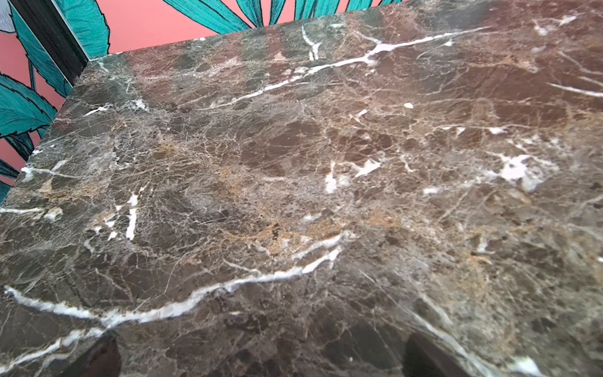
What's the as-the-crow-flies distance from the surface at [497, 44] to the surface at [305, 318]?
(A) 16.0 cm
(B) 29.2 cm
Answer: B
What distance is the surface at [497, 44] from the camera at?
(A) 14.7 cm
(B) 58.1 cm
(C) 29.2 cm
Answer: C
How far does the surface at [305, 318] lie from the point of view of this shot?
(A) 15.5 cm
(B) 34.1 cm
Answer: A
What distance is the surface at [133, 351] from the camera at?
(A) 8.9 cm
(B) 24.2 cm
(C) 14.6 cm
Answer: C
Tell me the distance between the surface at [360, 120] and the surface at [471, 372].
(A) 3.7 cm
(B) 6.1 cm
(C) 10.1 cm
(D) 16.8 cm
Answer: D
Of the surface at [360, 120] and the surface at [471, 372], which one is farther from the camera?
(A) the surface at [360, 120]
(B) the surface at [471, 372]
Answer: A
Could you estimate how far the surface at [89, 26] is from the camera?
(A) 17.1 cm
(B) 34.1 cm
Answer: B
